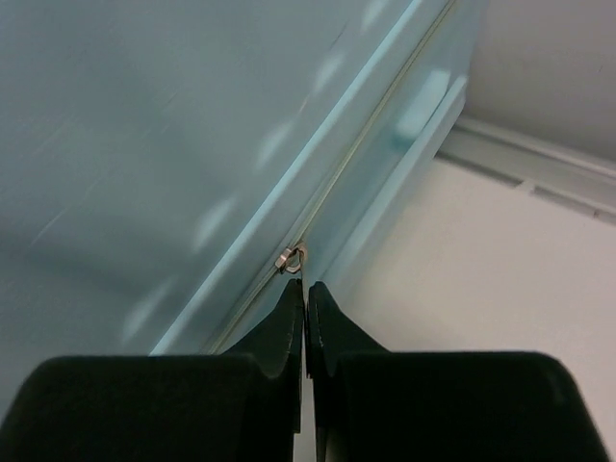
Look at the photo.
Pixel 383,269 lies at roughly 25.5 centimeters from the camera.
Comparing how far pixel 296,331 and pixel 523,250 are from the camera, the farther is pixel 523,250.
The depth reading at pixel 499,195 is 25.8 centimeters.
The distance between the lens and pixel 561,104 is 27.7 centimeters.
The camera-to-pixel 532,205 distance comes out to 25.0 centimeters.
